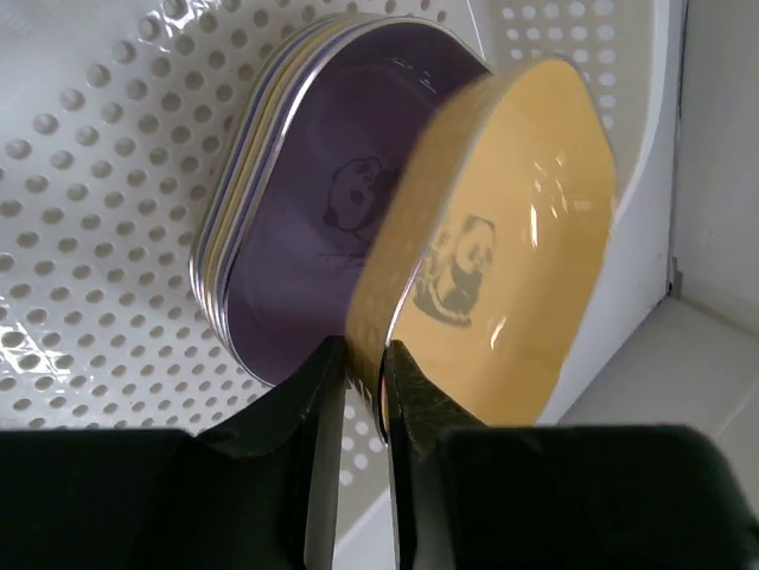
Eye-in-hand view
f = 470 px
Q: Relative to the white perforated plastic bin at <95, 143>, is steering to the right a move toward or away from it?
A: away from
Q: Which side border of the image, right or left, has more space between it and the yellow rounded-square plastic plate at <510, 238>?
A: left
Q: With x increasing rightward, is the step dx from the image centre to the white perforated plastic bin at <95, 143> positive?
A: no
